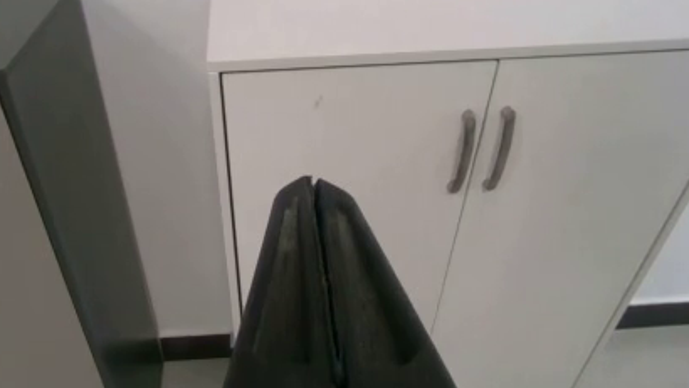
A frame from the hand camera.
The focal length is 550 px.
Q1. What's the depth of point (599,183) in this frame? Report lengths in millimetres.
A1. Its depth is about 705 mm.

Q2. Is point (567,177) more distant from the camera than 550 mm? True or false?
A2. true

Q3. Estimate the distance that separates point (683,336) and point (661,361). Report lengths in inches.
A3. approx 4.0 in

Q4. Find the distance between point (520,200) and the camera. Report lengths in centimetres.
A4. I'd say 70.4 cm.

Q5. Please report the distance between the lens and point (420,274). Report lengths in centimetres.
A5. 75.6 cm, roughly.

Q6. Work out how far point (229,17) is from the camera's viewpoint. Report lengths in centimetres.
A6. 62.4 cm.

